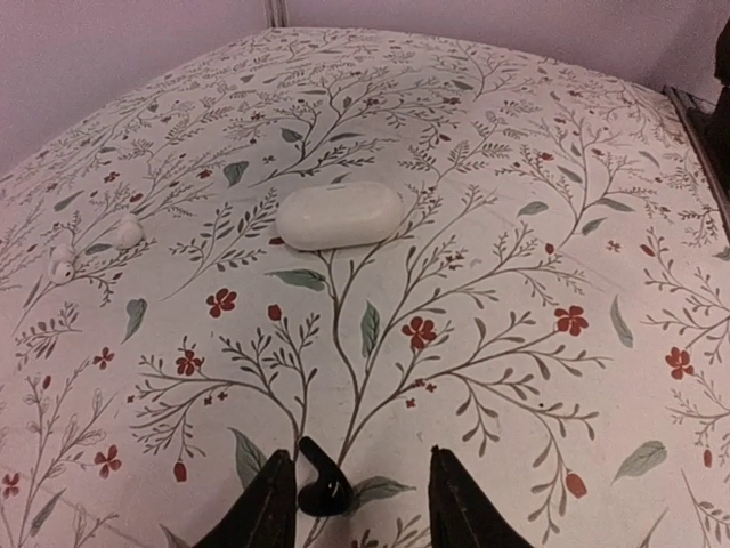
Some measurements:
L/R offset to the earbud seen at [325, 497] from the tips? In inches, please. Left: 0.5 inches.
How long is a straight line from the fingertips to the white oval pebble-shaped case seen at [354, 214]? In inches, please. 5.0 inches.
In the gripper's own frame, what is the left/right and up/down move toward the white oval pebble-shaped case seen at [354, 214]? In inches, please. Left: 0.2 inches, up: 1.1 inches.
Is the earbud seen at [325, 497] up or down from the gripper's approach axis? Down.
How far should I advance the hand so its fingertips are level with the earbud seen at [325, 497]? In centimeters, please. 1.0 centimeters.
